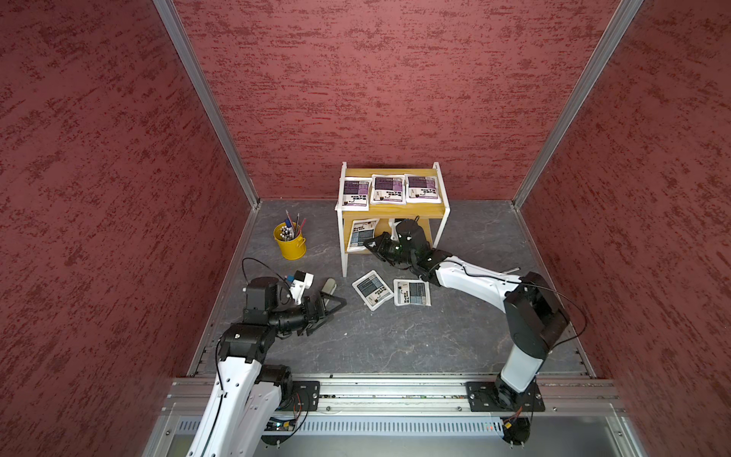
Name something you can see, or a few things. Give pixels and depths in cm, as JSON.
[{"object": "pens in bucket", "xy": [287, 232], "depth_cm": 90.2}, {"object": "yellow pen bucket", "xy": [295, 248], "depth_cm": 99.7}, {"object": "aluminium base rail", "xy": [339, 397], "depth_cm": 76.6}]
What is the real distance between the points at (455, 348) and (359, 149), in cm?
77.1
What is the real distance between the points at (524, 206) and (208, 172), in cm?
128.0
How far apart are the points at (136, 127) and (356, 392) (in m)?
0.870
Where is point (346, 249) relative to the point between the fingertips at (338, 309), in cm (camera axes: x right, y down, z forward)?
0.4, -14.1, 15.7
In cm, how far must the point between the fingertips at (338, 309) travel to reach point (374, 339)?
22.5
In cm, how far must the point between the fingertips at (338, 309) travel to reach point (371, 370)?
24.1
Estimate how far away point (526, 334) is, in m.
0.480
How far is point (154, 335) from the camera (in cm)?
70.9
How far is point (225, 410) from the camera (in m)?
0.445
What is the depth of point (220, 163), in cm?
100.9
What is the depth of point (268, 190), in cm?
123.3
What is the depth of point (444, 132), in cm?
100.7
